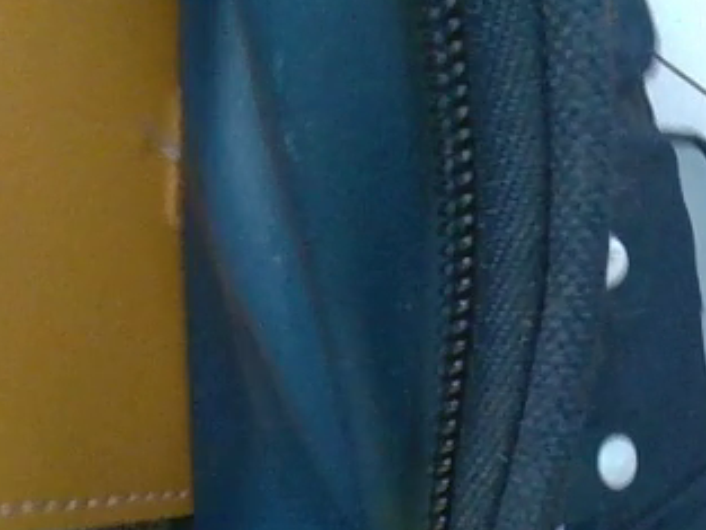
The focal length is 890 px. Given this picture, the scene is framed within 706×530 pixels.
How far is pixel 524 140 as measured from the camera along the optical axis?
0.211 ft

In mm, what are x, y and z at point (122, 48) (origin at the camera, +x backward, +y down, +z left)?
(-137, -32, 34)

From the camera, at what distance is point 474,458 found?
0.066 metres

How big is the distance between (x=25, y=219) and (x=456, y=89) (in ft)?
0.250

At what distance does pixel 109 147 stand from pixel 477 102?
0.268 ft

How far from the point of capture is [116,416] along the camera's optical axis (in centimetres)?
13.0

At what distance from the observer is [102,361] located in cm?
13.0

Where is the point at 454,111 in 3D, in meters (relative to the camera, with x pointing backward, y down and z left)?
(-0.067, -0.011, -0.008)

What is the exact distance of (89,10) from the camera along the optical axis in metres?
0.133

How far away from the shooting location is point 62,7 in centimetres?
13.0

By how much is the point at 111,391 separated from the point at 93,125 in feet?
0.125

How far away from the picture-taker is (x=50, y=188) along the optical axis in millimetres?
127

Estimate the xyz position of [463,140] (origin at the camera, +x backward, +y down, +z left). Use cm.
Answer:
(-6.7, -0.9, -0.8)

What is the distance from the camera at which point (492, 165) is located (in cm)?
6.6

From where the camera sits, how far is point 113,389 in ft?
0.428
